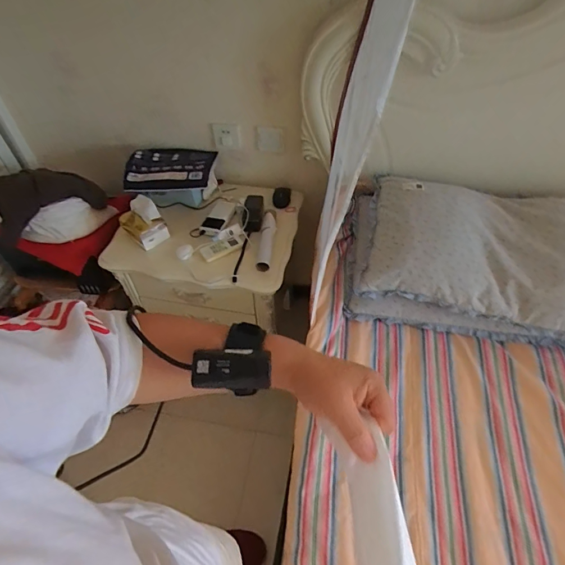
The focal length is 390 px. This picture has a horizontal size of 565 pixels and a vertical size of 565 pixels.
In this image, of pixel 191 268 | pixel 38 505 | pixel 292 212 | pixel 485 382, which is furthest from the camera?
pixel 292 212

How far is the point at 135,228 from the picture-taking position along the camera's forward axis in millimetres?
1150

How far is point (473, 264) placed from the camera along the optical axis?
1023 mm

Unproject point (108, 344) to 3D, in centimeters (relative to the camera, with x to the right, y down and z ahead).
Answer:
(-15.7, 5.6, 35.0)

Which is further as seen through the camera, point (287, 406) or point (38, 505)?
point (287, 406)

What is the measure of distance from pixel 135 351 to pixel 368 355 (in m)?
0.769

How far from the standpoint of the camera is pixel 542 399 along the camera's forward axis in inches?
37.34

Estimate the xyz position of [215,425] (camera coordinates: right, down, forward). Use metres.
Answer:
(-0.265, 0.566, 1.538)

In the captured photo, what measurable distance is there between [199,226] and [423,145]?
744 mm

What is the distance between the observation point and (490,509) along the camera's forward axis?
807 mm

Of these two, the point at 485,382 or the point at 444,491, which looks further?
the point at 485,382

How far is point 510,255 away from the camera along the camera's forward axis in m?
1.036

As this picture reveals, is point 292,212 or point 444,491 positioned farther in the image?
point 292,212

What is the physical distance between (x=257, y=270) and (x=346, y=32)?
0.669m

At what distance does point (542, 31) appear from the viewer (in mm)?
976

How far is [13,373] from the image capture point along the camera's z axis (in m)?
0.254

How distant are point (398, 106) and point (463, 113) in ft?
0.642

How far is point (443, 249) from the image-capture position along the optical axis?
102.8 cm

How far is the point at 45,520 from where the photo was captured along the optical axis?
23.0 centimetres

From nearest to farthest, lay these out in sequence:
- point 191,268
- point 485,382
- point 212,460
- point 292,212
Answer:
point 485,382
point 191,268
point 292,212
point 212,460

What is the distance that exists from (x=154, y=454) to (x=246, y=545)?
50.4 cm

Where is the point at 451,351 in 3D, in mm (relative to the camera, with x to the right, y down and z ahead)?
(450, 184, 1035)
